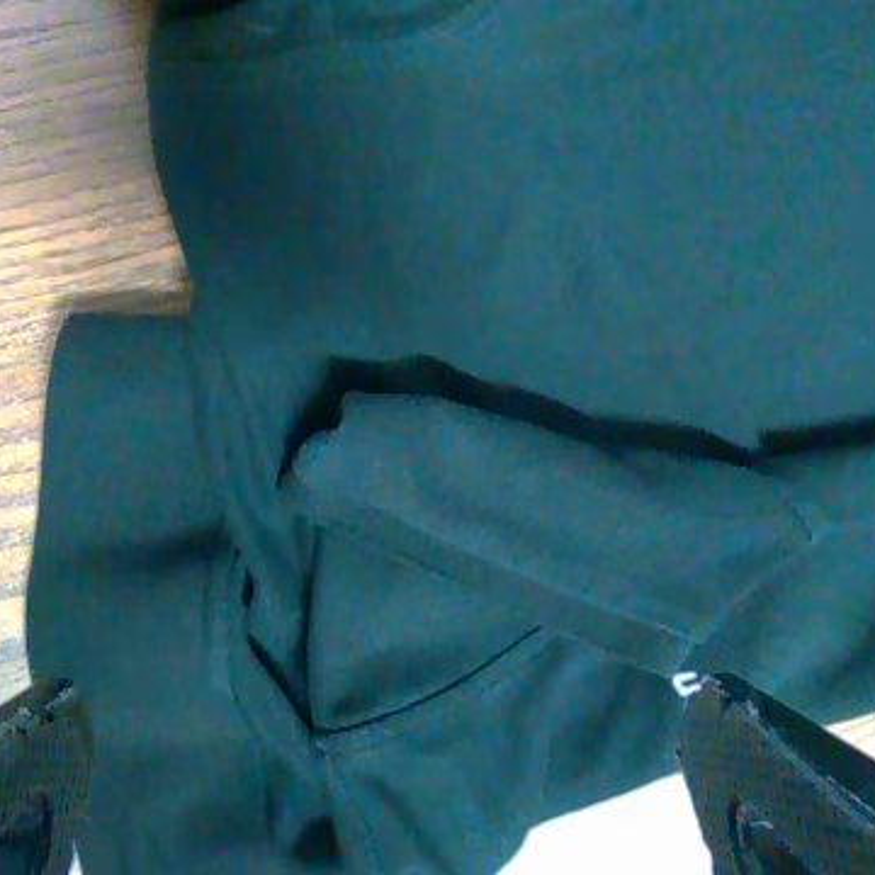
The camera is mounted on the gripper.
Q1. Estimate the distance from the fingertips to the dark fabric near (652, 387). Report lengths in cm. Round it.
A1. Something like 22 centimetres.

